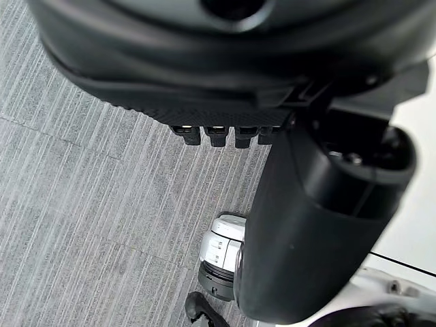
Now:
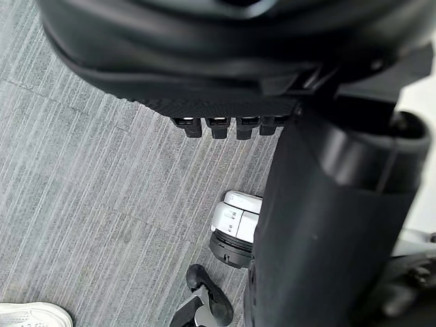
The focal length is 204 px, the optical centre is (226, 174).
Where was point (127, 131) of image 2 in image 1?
[120, 159]
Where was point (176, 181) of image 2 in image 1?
[170, 206]
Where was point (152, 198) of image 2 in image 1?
[146, 225]
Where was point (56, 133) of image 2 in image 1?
[48, 165]
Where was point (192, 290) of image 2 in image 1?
[192, 321]
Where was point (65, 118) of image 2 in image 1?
[56, 151]
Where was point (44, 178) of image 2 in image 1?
[36, 211]
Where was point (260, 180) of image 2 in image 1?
hidden
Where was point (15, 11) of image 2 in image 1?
[6, 50]
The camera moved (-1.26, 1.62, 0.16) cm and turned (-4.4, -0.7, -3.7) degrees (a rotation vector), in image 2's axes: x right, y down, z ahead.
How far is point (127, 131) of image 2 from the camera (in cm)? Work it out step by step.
In image 1: (120, 159)
Lens distortion: small
With the camera's turn undone = (120, 159) rotated by (4.4, 0.7, 3.7) degrees = (124, 136)
Disparity in y = 136 - 131 = 5 px, too small to triangulate
Estimated depth ~ 62.1 cm
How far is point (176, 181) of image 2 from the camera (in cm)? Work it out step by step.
In image 1: (170, 206)
Lens distortion: small
With the camera's turn undone = (170, 206) rotated by (4.4, 0.7, 3.7) degrees = (172, 186)
Disparity in y = 186 - 181 = 5 px, too small to triangulate
Estimated depth ~ 62.5 cm
